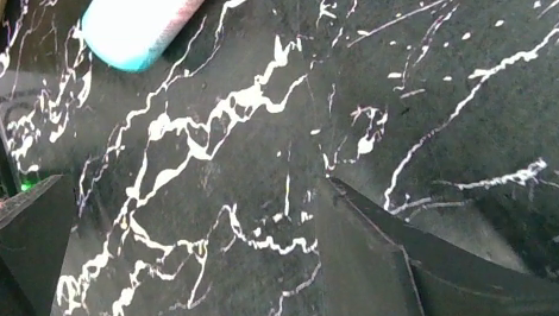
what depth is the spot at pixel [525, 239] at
Depth: 168 mm.
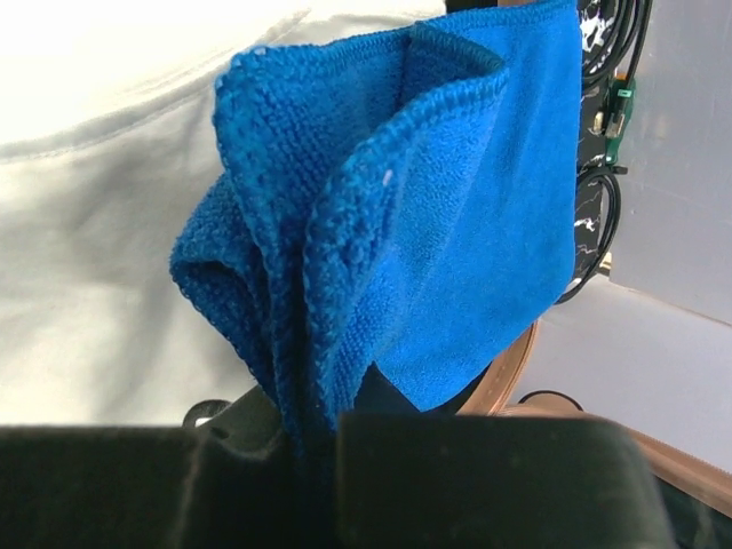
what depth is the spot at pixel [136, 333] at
Depth: 171 mm.
